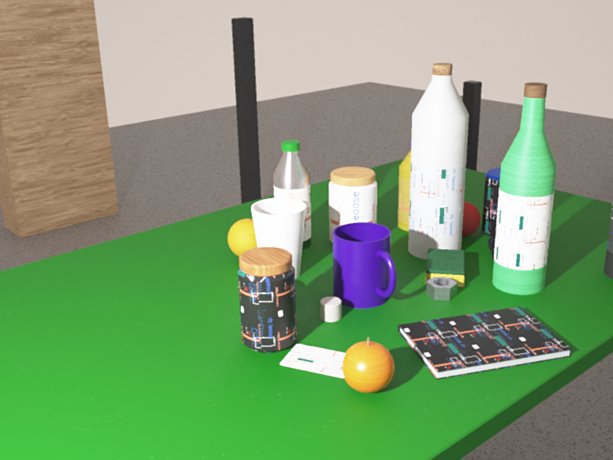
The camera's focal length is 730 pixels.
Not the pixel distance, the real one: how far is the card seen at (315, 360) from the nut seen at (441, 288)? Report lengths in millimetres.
It comes to 247 millimetres.

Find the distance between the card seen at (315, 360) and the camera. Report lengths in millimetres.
Its depth is about 907 millimetres.

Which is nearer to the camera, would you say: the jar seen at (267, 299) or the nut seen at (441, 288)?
The jar is nearer.

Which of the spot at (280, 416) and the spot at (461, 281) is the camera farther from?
The spot at (461, 281), by depth.

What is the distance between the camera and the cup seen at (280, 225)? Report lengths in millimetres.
I'd say 1085 millimetres.

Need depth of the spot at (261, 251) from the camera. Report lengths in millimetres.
Depth: 926 millimetres.

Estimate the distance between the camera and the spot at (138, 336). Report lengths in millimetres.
Its depth is about 978 millimetres.

